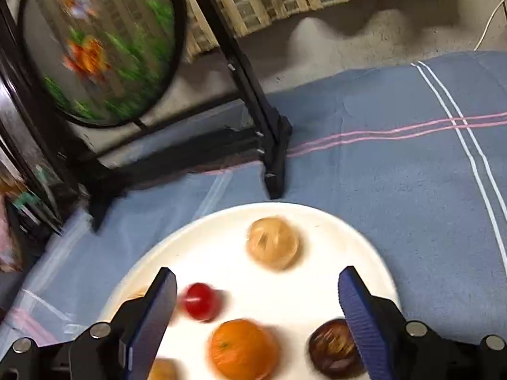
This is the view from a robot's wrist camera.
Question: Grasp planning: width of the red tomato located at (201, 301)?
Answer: about 3.2 cm

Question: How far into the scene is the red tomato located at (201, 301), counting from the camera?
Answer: about 21.7 cm

